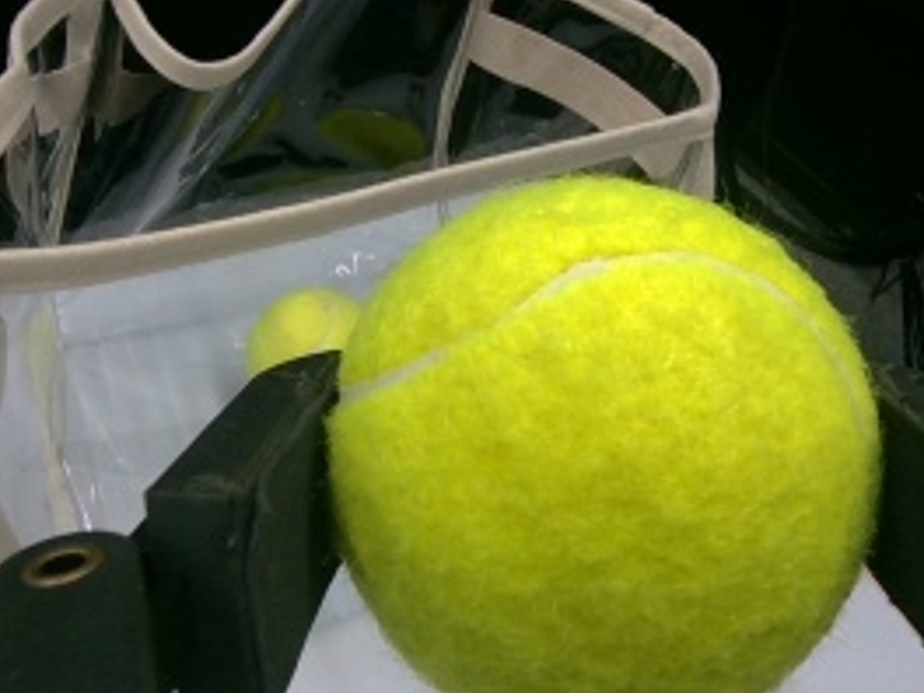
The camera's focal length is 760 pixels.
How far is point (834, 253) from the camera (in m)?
1.610
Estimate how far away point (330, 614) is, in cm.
33.1
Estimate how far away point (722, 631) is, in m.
0.075
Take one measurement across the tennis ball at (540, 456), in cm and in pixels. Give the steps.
True span ~ 6.0 cm
Edges: (330, 456), (876, 456)
Span in pixels = 876 - 330 = 546 px
